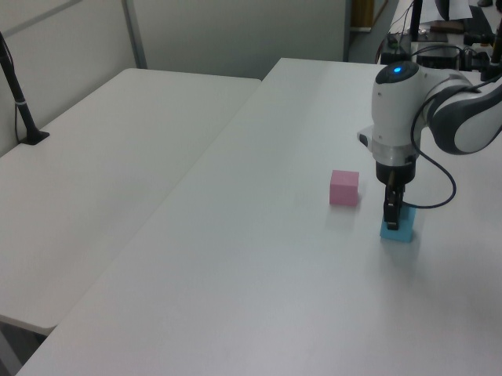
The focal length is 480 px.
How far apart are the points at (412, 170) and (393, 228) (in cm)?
14.5
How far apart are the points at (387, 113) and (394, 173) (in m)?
0.138
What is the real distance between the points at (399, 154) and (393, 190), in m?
0.094
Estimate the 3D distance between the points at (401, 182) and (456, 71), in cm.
22.3
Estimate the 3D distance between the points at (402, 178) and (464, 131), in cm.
19.0
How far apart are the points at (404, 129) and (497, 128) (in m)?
0.148
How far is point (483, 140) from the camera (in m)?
0.757
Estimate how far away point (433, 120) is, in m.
0.797
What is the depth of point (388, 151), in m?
0.875
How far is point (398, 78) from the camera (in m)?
0.793
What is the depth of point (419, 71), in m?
0.796
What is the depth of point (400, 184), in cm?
92.6
